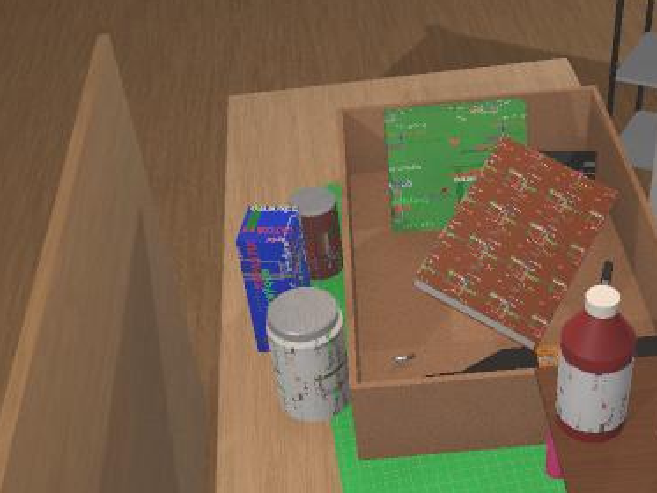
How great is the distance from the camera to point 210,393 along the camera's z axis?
7.774ft

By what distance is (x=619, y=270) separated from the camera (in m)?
1.351

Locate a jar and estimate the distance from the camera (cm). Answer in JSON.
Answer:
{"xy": [309, 353], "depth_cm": 111.5}

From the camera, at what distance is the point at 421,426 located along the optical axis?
1.104 meters

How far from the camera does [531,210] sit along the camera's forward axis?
47.26 inches

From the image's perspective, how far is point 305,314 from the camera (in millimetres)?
1126

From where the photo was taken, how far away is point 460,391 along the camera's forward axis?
107.0 cm

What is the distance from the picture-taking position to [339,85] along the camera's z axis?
1842mm

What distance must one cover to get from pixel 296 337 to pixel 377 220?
43.0 centimetres

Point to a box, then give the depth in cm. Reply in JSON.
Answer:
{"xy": [270, 259], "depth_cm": 119.5}

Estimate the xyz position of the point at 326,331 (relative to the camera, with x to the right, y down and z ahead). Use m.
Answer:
(-0.002, 0.097, 1.113)

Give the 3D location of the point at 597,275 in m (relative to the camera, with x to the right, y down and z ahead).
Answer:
(0.372, 0.040, 1.347)

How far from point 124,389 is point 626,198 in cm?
80.9

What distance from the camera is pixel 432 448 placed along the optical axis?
3.697 ft
